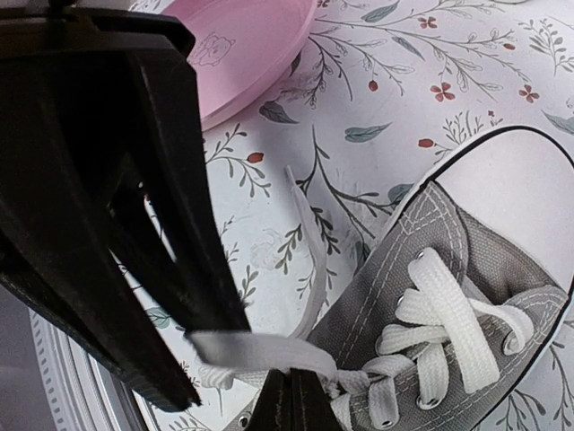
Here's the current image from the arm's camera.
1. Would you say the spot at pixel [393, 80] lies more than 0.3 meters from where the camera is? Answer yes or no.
no
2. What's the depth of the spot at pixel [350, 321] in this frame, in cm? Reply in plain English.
Along the camera's viewing axis, the spot at pixel [350, 321] is 10.1 centimeters out.
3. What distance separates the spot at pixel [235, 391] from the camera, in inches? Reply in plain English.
The camera is separated from the spot at pixel [235, 391] by 5.9 inches.
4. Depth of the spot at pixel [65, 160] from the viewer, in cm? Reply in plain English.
Measured from the camera, the spot at pixel [65, 160] is 4.4 centimeters away.
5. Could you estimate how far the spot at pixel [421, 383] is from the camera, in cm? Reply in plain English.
The spot at pixel [421, 383] sits 7.3 centimeters from the camera.
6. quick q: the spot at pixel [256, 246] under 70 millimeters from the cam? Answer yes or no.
no
